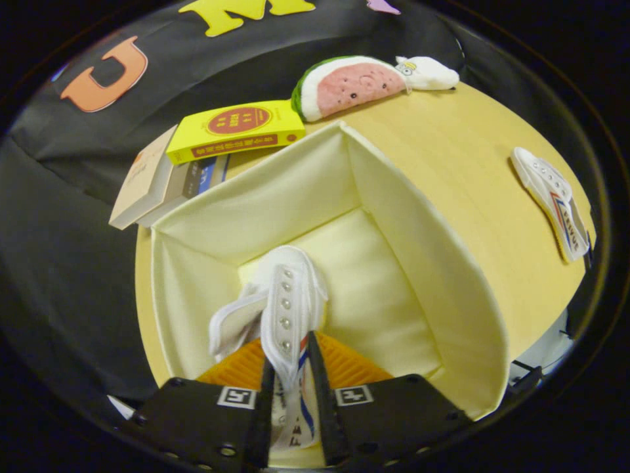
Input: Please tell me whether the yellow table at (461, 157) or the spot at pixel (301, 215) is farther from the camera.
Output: the yellow table at (461, 157)
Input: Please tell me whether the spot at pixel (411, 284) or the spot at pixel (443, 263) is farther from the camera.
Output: the spot at pixel (411, 284)
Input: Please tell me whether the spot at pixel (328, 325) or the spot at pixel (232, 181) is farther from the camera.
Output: the spot at pixel (328, 325)
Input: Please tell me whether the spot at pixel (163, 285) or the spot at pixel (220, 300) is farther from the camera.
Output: the spot at pixel (220, 300)
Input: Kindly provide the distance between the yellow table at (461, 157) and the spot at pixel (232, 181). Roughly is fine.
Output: about 37cm
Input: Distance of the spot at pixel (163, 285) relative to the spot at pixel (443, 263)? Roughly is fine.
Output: about 22cm
